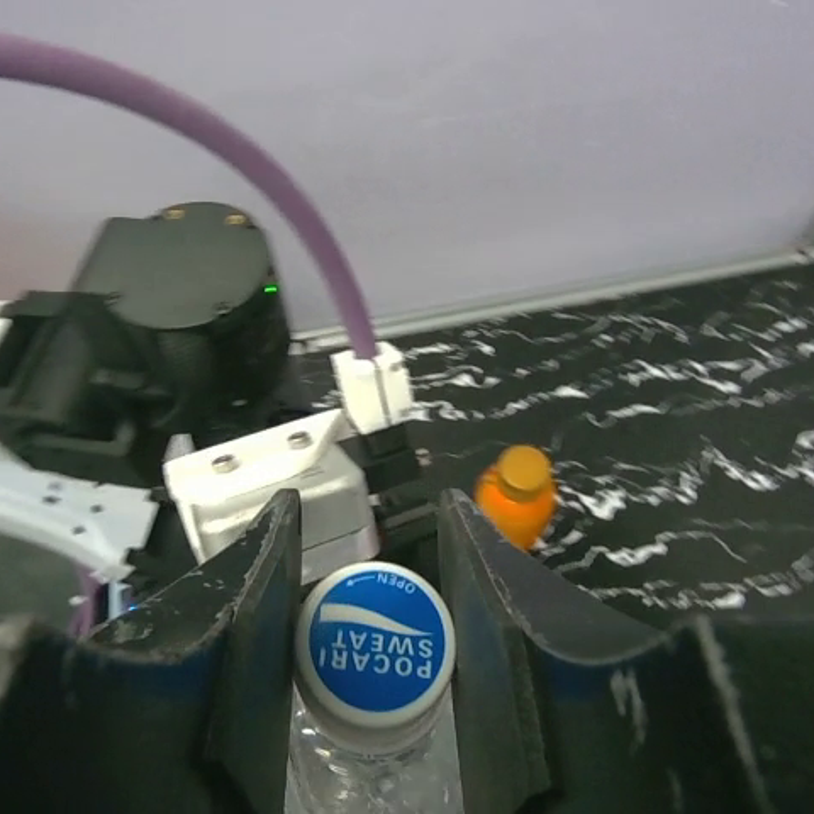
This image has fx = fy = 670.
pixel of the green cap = No green cap in this image
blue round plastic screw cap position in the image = 375,645
